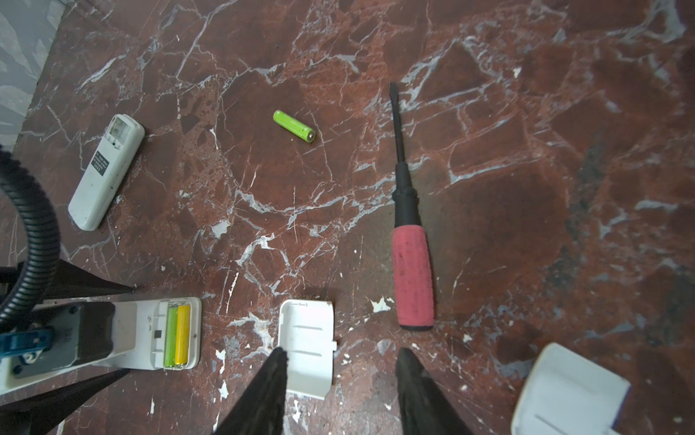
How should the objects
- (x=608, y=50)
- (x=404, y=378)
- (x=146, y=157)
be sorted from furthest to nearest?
(x=146, y=157)
(x=608, y=50)
(x=404, y=378)

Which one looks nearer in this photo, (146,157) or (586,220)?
(586,220)

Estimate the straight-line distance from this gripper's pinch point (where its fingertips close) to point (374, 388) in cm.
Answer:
8.0

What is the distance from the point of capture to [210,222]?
23.2 centimetres

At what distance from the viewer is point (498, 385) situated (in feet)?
0.434

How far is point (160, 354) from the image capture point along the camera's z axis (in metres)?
0.207

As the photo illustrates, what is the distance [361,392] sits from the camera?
15.6 centimetres

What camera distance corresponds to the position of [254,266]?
8.04 inches

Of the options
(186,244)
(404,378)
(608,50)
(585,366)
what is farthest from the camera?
(186,244)

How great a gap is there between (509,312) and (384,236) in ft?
0.266

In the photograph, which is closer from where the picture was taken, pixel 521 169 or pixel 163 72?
pixel 521 169

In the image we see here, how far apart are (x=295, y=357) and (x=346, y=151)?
5.80 inches

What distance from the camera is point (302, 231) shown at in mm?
194

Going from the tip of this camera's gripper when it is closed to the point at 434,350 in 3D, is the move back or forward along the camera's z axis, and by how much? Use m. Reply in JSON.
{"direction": "forward", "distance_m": 0.052}

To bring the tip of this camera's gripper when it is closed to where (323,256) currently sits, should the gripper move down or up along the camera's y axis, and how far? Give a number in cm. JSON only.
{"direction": "up", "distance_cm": 2.5}

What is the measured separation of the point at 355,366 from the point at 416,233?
0.091 metres

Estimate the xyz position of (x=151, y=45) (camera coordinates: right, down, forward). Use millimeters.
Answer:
(-253, -221, 333)

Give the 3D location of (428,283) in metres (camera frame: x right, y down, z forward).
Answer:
(0.051, 0.034, 0.138)

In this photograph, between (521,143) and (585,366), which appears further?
(521,143)

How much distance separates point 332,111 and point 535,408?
0.217m

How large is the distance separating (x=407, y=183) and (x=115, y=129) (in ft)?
1.162

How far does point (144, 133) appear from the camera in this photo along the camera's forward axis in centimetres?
30.0

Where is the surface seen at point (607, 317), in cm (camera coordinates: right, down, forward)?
(13.4, 4.6, 12.1)

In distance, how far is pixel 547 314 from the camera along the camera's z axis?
130mm

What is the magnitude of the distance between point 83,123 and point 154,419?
400 mm

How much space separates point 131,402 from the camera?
22.8 cm

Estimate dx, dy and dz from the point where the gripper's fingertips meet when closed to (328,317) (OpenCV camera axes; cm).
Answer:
(-0.6, 1.3, 7.7)
